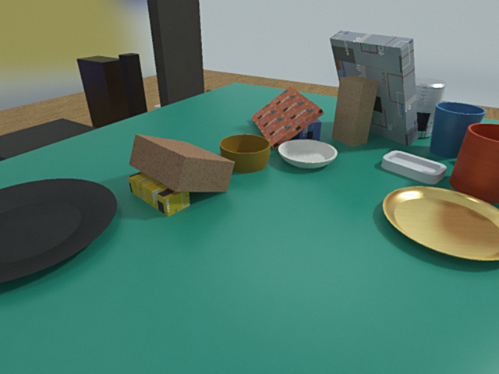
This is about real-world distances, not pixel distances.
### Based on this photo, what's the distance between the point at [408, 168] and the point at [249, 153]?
25.7 cm

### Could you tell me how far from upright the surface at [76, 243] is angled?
77 deg

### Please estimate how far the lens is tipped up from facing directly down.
60 deg

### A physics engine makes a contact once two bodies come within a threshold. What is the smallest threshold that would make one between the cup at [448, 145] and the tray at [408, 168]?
6.7 cm

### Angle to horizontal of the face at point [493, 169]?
90 deg

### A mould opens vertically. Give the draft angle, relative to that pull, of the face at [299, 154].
89 deg

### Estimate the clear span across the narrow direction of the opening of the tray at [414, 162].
3.9 cm

